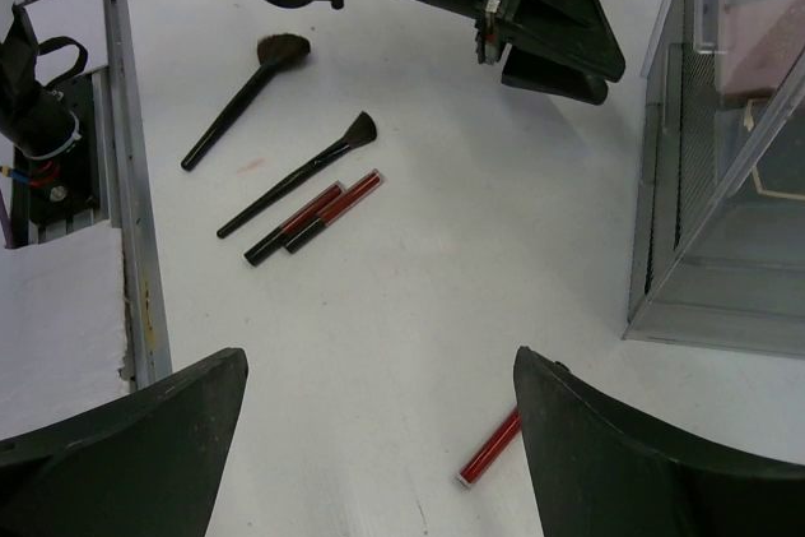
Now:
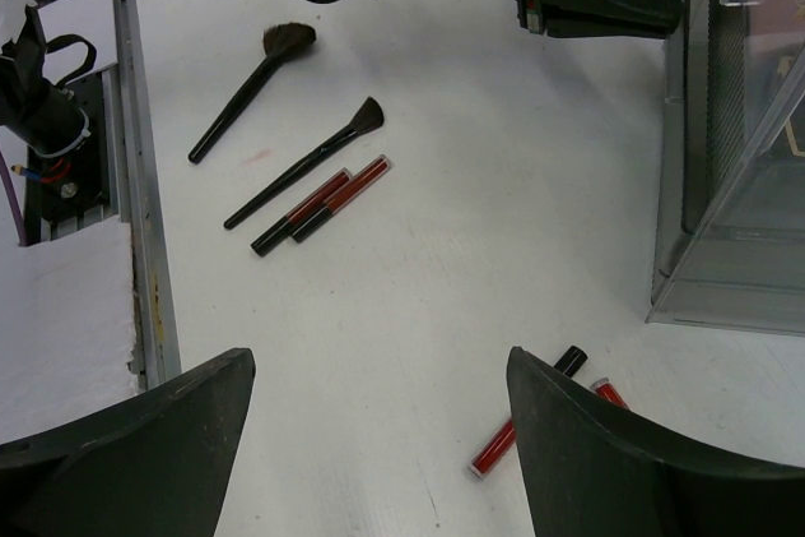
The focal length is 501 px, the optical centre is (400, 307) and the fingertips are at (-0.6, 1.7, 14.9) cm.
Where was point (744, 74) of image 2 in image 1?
[714, 119]
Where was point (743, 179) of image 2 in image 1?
[713, 215]
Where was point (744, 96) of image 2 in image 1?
[714, 140]
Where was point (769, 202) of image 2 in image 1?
[737, 236]
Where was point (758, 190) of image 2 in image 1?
[727, 225]
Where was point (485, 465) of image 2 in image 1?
[472, 474]
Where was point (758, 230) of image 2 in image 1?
[727, 260]
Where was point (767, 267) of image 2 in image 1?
[735, 292]
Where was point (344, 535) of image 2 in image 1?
out of view
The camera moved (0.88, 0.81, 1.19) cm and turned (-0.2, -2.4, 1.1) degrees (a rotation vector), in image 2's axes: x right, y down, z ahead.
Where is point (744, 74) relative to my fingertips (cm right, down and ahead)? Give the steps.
Match in image 1: (714, 119)
Lens distortion: small
With the camera's turn undone = (714, 119) rotated by (0.2, 2.4, -1.1) degrees = (741, 105)
Parallax in y = 105 - 74 = 31 px
Pixels from centre = 105 - 307 = -202 px
Depth = (focal length * move down - pixels from centre * move ahead) / parallax = (501 * 0.81 - (-202) * 1.19) / 31 = (405.81 - (-240.38)) / 31 = 646.19 / 31 = 20.8 cm
Right of the camera: about 14.5 cm
Down from the camera: about -9.8 cm
Offset = (right, down, depth) - fingertips = (14.5, -9.8, 20.8) - (-0.6, 1.7, 14.9) = (15.1, -11.5, 5.9) cm
Between the fingers? no
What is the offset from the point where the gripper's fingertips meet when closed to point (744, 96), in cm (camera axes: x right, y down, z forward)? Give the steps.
Match in image 1: (714, 140)
Lens distortion: small
With the camera's turn undone = (714, 140) rotated by (0.2, 2.4, -1.1) degrees = (741, 127)
Parallax in y = 127 - 96 = 31 px
Pixels from centre = 127 - 307 = -180 px
Depth = (focal length * move down - pixels from centre * move ahead) / parallax = (501 * 0.81 - (-180) * 1.19) / 31 = (405.81 - (-214.2)) / 31 = 620.01 / 31 = 20.0 cm
Right of the camera: about 14.0 cm
Down from the camera: about -8.6 cm
Offset = (right, down, depth) - fingertips = (14.0, -8.6, 20.0) - (-0.6, 1.7, 14.9) = (14.6, -10.3, 5.1) cm
Between the fingers? no
